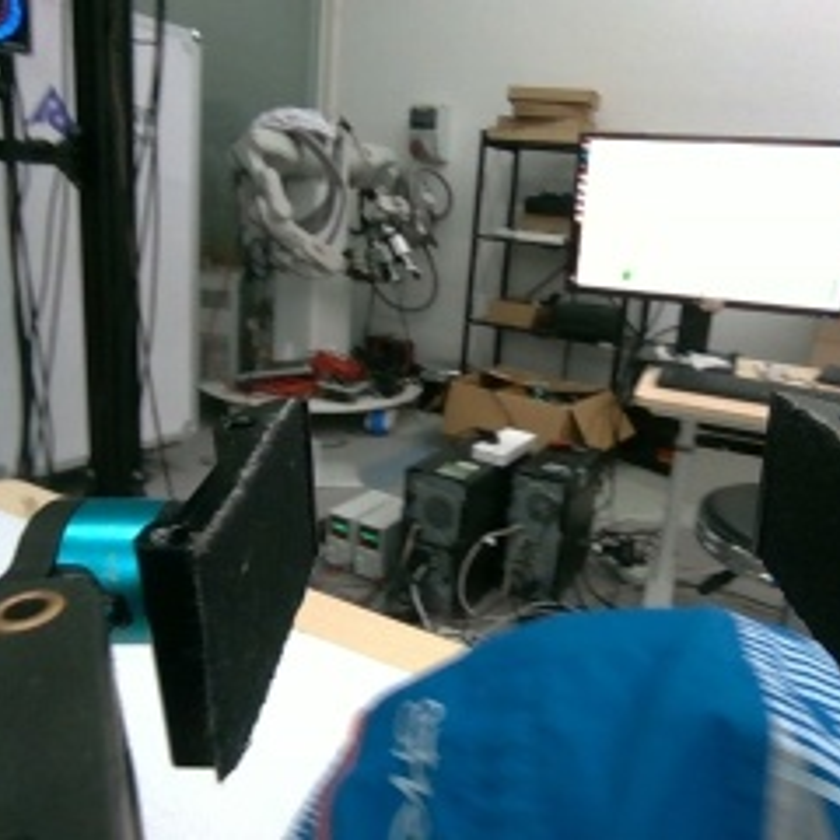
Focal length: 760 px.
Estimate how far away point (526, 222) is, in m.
3.443
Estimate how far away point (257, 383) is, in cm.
318.8
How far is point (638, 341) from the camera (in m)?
3.159
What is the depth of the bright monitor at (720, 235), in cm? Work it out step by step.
True size ≈ 35.5 cm
Endpoints: (717, 301), (727, 136)
Apparent size = √((727 − 717)² + (301 − 136)²) = 165 px
Distance from the camera = focal length × true size ÷ apparent size = 760 × 35.5 ÷ 165 = 163.5 cm
